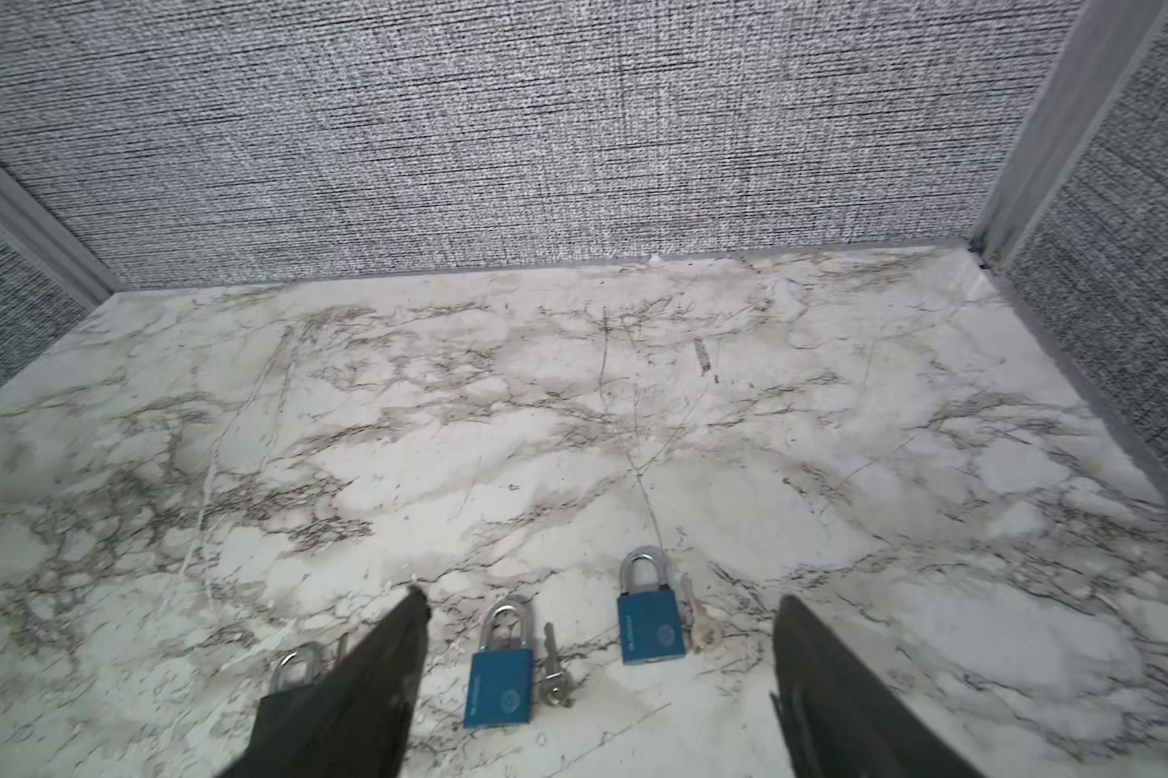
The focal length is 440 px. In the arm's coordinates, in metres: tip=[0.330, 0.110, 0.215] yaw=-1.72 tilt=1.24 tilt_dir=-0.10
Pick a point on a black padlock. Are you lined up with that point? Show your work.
Black padlock: at (289, 676)
Spot straight below the gripper: (646, 745)
Error right in the image ≈ -0.227 m
Error up in the image ≈ 0.037 m
Image right, in the arm's axes = (cos(yaw), sin(yaw)) = (cos(-1.72), sin(-1.72)) = (-0.149, -0.989)
Image up, in the arm's axes = (-sin(yaw), cos(yaw)) = (0.989, -0.149)
Move = error right × image right + error up × image up = -0.227 × (-0.149, -0.989) + 0.037 × (0.989, -0.149) = (0.070, 0.219) m
Goal = tip + move = (0.330, 0.110) + (0.070, 0.219) = (0.400, 0.329) m
Distance to move = √(0.070² + 0.219²) = 0.230 m
Lined up (within 0.02 m)? 0.230 ≥ 0.02, so no
